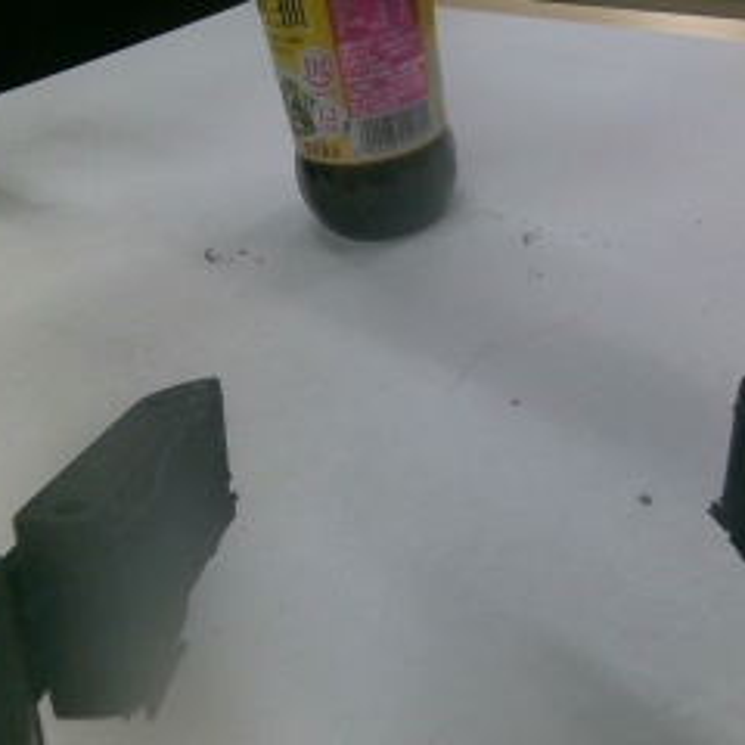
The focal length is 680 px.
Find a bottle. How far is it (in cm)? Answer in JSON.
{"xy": [355, 48], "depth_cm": 21.8}
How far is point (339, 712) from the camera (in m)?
0.136
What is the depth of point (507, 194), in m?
0.285
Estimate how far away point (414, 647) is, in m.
0.144
